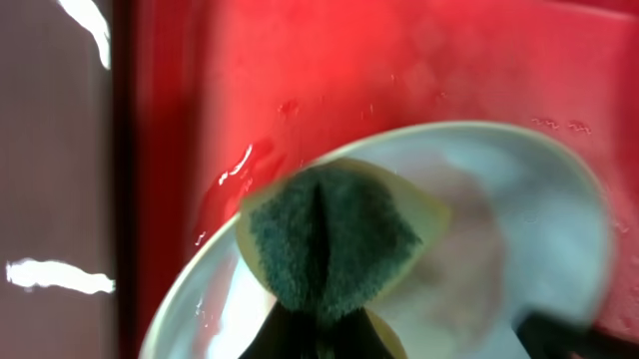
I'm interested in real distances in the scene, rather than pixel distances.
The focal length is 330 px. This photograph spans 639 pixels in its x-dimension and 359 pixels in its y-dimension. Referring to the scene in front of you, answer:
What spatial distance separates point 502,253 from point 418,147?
2.92 inches

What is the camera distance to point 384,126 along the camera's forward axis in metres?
0.14

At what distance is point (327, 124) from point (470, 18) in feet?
0.24

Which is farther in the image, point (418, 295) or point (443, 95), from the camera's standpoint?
point (418, 295)

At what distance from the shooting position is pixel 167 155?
0.440 feet

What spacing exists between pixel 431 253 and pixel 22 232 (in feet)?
0.60

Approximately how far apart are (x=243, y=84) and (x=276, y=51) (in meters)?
0.02

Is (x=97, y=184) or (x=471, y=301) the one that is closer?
(x=97, y=184)

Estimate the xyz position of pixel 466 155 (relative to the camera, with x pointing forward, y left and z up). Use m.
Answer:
(0.143, -0.065, 0.011)

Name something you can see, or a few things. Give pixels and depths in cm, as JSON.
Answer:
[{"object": "small puddle", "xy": [235, 184], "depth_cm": 14.1}]

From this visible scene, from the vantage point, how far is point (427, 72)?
0.447 ft

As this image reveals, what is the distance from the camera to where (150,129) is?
0.13 m

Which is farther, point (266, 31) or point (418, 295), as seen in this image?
point (418, 295)

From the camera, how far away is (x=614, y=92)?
0.481 ft

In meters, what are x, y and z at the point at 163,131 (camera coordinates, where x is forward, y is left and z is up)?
(0.131, 0.064, 0.020)

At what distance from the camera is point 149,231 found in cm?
14.2

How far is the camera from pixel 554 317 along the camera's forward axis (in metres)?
0.16

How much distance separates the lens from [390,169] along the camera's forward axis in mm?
142
